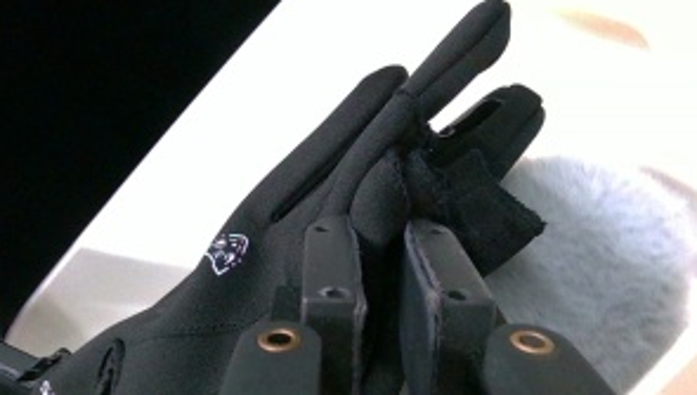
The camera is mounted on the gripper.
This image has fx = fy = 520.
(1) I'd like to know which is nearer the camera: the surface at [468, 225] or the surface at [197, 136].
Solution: The surface at [468, 225]
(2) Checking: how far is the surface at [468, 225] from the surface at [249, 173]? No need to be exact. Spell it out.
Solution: One hundred sixty millimetres
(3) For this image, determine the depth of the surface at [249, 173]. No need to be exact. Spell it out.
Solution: Two hundred fifty-five millimetres
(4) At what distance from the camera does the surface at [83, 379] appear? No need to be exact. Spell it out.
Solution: One hundred sixty millimetres
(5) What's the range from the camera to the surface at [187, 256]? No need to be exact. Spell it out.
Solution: Two hundred sixty millimetres
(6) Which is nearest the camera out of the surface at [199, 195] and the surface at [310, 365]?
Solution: The surface at [310, 365]
